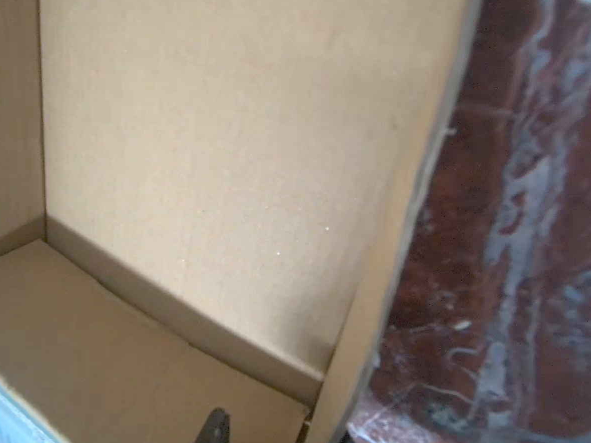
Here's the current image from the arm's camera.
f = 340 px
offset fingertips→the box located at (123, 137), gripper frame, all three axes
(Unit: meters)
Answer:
left 0.053 metres, then up 0.060 metres, then forward 0.066 metres
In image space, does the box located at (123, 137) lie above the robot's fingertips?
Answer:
yes
